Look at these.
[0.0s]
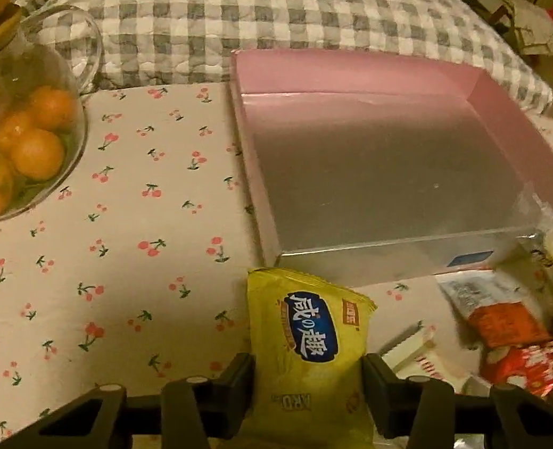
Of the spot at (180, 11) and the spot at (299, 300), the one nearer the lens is the spot at (299, 300).
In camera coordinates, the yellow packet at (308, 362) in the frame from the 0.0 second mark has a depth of 0.145 m.
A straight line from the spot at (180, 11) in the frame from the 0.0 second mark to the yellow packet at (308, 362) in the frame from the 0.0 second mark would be 0.313 m long.
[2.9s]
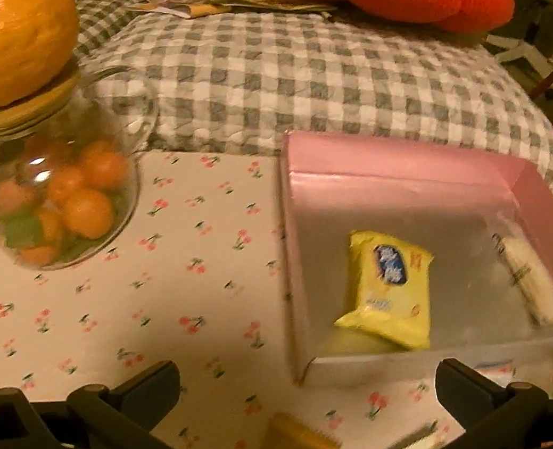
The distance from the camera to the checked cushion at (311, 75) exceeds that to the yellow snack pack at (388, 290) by 0.111 m.
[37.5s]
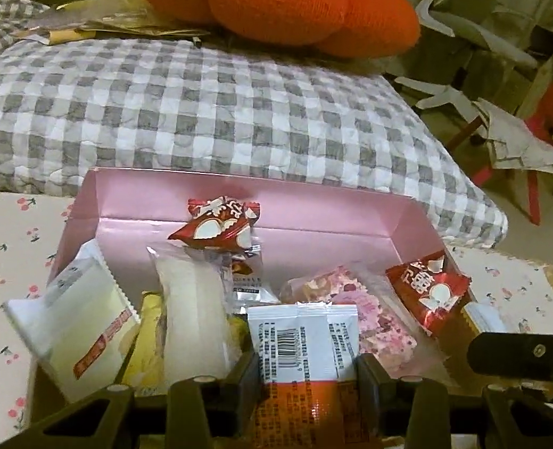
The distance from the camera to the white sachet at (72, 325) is 0.156 m.
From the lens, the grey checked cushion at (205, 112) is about 0.311 m away.
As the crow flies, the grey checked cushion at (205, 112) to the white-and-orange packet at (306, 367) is 0.232 m.
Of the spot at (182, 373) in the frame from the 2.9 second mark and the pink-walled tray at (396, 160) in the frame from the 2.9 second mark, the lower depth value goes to the spot at (182, 373) in the frame from the 2.9 second mark.
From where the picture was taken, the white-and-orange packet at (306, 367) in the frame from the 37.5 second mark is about 0.146 m away.
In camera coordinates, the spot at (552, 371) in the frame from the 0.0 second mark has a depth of 0.171 m.
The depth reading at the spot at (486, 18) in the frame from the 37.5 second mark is 1.611 m.
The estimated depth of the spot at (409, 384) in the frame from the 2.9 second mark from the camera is 0.226 m.
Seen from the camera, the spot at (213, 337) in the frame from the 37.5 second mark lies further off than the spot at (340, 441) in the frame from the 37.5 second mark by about 0.046 m.
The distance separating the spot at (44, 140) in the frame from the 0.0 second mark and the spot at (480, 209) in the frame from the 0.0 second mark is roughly 0.329 m.
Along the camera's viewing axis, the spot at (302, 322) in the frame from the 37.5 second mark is 0.163 m out.
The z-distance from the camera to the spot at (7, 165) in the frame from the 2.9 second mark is 0.220 m.
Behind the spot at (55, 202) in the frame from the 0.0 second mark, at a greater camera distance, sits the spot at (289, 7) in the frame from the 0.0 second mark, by 0.079 m.
